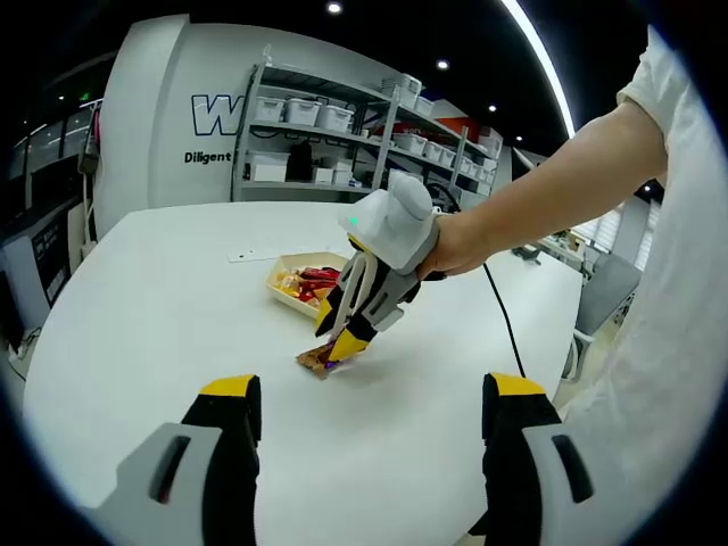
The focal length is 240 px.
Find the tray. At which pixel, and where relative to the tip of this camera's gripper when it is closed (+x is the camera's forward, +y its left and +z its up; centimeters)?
(281,273), offset (30.6, 16.1, 4.7)

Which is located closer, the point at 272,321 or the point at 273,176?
the point at 272,321

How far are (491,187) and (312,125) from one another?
3922mm

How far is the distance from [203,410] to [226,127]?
280.2 cm

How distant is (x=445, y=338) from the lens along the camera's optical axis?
380mm

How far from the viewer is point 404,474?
0.165 meters

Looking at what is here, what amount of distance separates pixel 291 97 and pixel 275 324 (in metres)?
2.851

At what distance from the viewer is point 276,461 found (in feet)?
0.507

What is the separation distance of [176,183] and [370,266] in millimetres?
2687

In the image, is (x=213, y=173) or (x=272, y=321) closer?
(x=272, y=321)

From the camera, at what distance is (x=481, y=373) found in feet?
1.022

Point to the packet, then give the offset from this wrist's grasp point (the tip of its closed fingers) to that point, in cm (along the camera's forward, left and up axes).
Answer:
[315, 361], offset (14.6, 6.1, -5.7)

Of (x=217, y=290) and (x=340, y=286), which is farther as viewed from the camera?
(x=217, y=290)

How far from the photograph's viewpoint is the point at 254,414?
7.9cm

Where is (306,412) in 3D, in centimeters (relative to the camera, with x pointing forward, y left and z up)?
(21.4, 6.5, -14.7)

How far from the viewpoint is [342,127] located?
208.8 centimetres

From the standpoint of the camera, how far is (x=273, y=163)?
6.458 ft

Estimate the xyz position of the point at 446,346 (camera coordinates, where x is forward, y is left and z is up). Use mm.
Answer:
(361, -125, -120)

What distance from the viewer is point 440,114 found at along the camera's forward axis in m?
3.466

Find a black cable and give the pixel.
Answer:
(506, 319)
